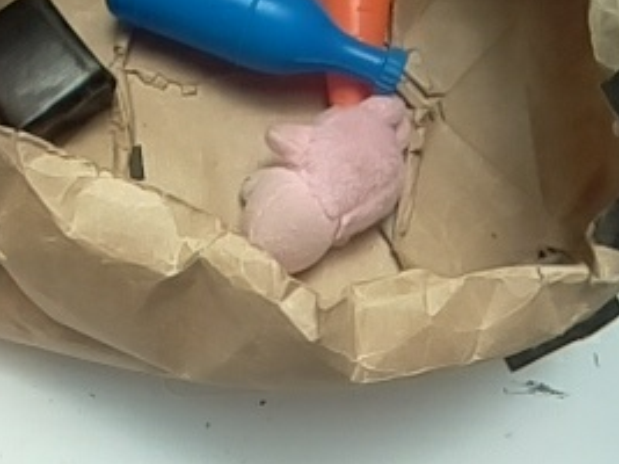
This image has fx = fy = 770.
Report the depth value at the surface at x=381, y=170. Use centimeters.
Roughly 29 cm.
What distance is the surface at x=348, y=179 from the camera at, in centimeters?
Approximately 29 cm.
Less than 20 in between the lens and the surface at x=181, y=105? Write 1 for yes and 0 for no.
1
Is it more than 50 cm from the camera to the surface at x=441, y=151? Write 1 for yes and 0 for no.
0
